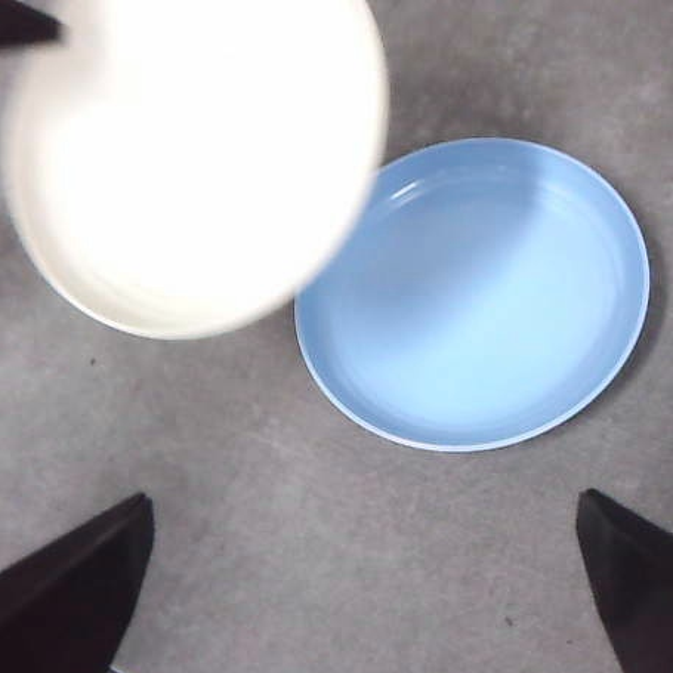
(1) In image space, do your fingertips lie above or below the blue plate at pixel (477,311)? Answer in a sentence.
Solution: In the picture, the fingertips are below the blue plate at pixel (477,311).
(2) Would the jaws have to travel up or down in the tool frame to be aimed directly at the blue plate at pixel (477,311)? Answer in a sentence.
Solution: In the gripper's own frame, pointing straight at the blue plate at pixel (477,311) requires the gripper to move down.
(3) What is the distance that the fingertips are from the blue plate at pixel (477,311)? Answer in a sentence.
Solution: Distance from the claw tips to the blue plate is estimated at 11.2 inches.
